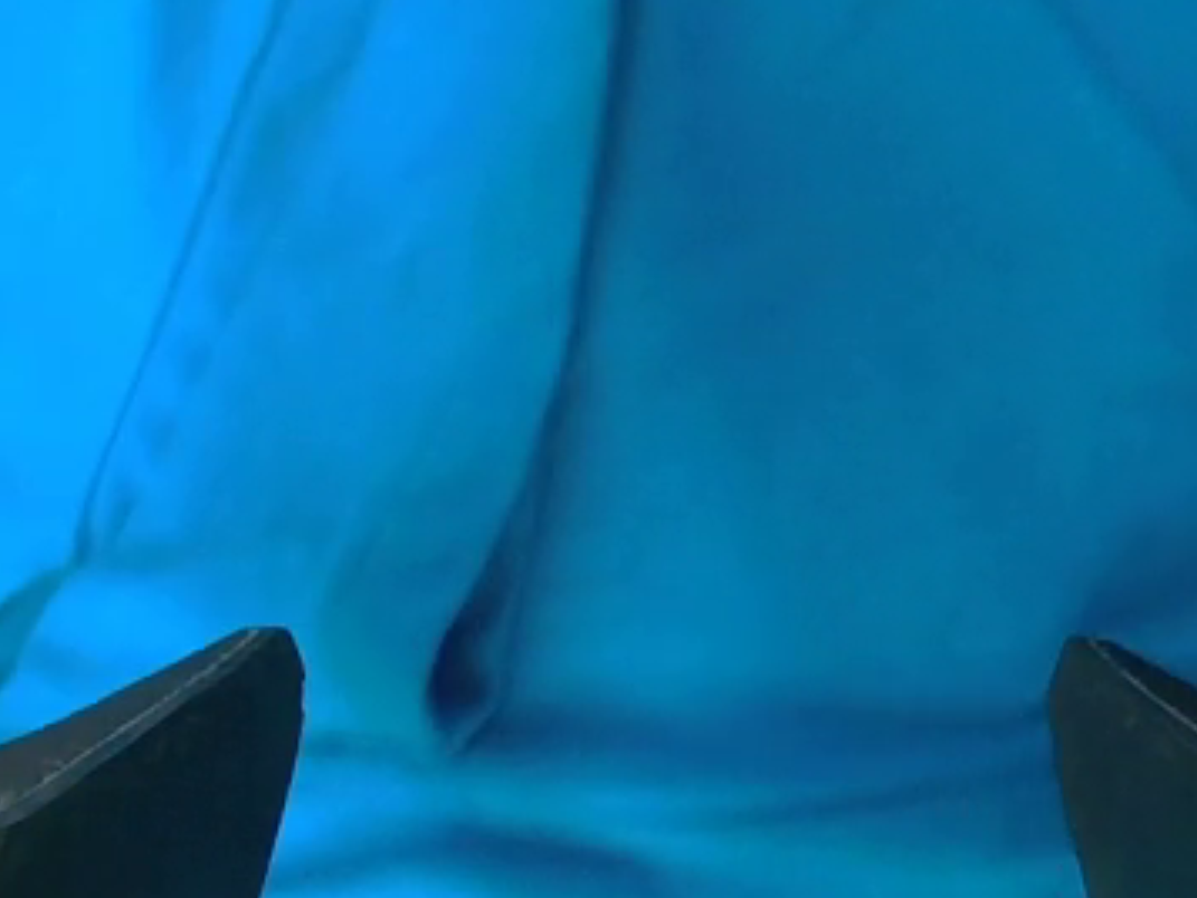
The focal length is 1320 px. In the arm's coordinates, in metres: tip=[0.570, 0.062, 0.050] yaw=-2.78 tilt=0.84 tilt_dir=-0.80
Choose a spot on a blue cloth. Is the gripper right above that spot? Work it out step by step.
Blue cloth: at (692, 232)
Where the gripper would land: (734, 639)
Error right in the picture ≈ -0.006 m
Error up in the picture ≈ 0.050 m
Picture right, in the arm's axes = (cos(yaw), sin(yaw)) = (cos(-2.78), sin(-2.78)) = (-0.935, -0.354)
Picture up, in the arm's axes = (-sin(yaw), cos(yaw)) = (0.354, -0.935)
Move = error right × picture right + error up × picture up = -0.006 × (-0.935, -0.354) + 0.050 × (0.354, -0.935) = (0.023, -0.045) m
New position = tip + move = (0.570, 0.062) + (0.023, -0.045) = (0.593, 0.017) m
Distance to move = √(0.023² + (-0.045)²) = 0.051 m
Lined up (within 0.02 m)? 0.051 ≥ 0.02, so no
